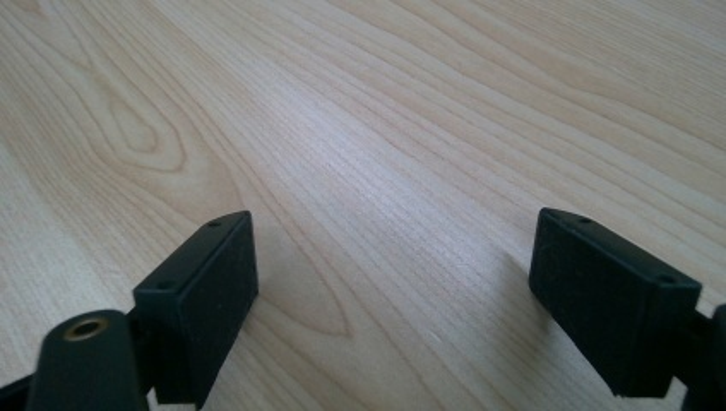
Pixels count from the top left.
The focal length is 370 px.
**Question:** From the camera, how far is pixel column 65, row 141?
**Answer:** About 0.128m.

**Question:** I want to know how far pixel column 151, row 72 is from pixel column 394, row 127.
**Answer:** About 0.097m.

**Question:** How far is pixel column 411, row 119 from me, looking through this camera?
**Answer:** About 0.136m.

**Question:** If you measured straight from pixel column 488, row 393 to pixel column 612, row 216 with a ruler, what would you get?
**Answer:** About 0.070m.

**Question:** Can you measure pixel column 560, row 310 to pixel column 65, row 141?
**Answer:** About 0.160m.

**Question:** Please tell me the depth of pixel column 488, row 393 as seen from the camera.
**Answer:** About 0.093m.

